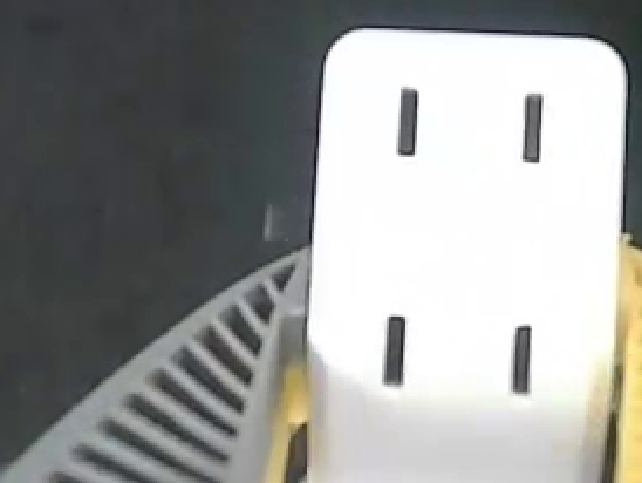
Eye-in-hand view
<question>At what distance from the camera does the outlet block at pixel (474, 155) appear? Reply in plain English.</question>
<answer>Close to 10.6 cm.</answer>
<question>What's the distance from my viewpoint to the surface at (373, 477)? Reply in plain English.</question>
<answer>It's roughly 11.3 cm from the lens.</answer>
<question>Who is nearer to the camera, the surface at (397, 235) or the surface at (101, 41)? Reply in plain English.</question>
<answer>It's the surface at (397, 235).</answer>
<question>Between the surface at (343, 78) and the surface at (69, 240), which is at greater depth? Reply in plain English.</question>
<answer>The surface at (69, 240) is further away.</answer>
<question>Depth of the surface at (19, 97) from the viewer? Reply in plain English.</question>
<answer>It's 15.1 cm away.</answer>
<question>How far into the scene is the surface at (483, 104), counting from the camera? Reply in plain English.</question>
<answer>Maybe 10.5 cm.</answer>
